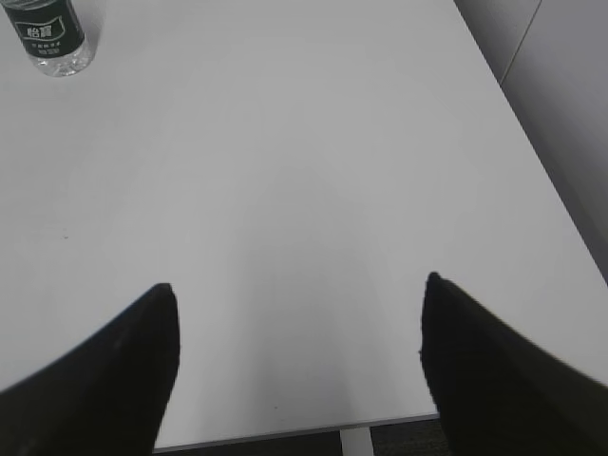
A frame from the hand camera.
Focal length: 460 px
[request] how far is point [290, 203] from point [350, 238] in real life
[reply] 6.3 cm
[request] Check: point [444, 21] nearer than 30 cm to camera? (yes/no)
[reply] No
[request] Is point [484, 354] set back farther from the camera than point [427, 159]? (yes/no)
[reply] No
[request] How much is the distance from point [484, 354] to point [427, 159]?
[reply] 38.7 cm
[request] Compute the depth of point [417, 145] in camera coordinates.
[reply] 46.6 cm
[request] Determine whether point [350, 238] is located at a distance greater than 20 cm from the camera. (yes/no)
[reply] Yes
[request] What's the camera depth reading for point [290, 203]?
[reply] 41.6 cm
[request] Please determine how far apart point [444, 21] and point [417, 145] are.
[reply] 22.8 cm
